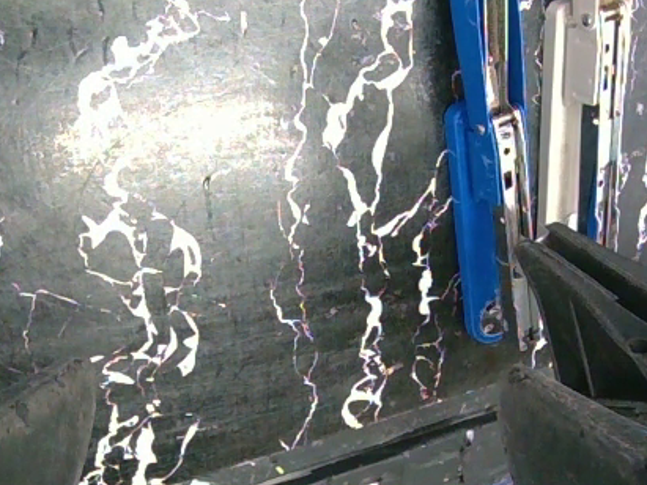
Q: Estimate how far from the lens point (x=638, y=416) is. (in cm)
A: 27.4 centimeters.
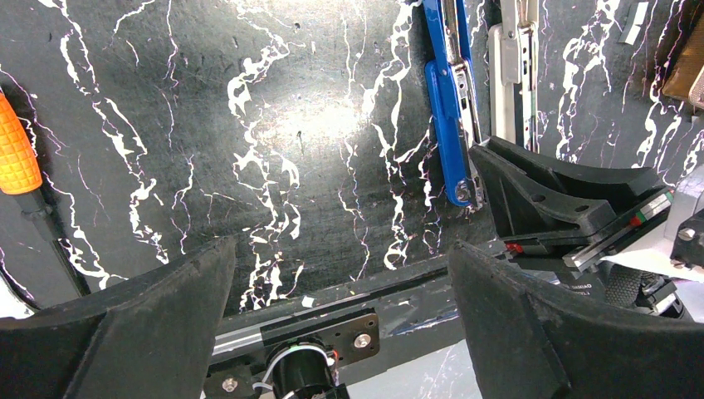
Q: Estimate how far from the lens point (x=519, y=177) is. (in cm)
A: 25.0 centimeters.
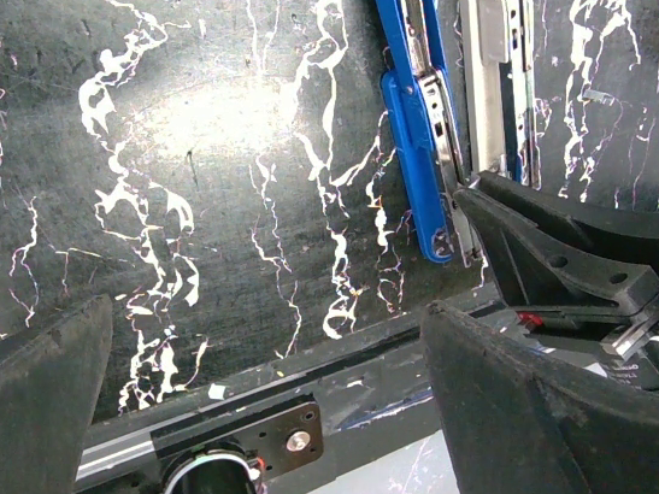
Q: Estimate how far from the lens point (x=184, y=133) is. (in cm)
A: 27.9 centimeters.
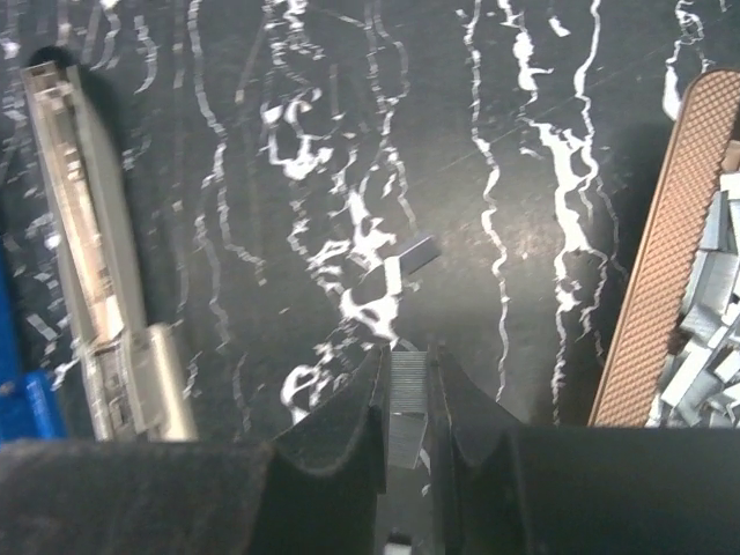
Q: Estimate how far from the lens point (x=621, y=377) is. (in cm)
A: 17.9 centimeters.
